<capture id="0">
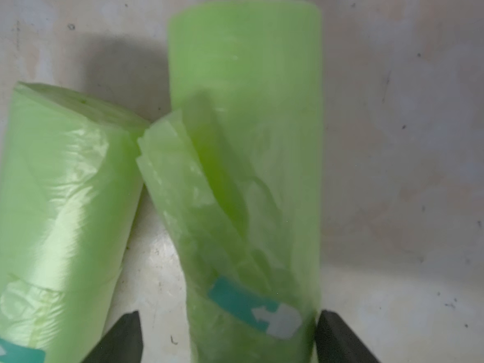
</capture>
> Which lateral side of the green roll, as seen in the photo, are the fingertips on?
right
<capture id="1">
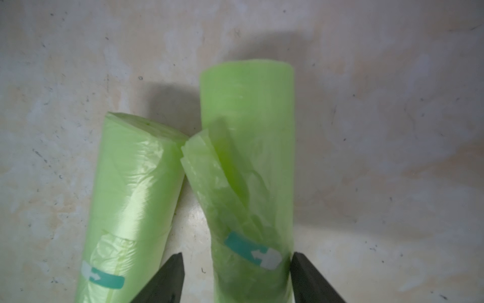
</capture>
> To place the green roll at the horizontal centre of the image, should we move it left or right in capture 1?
right
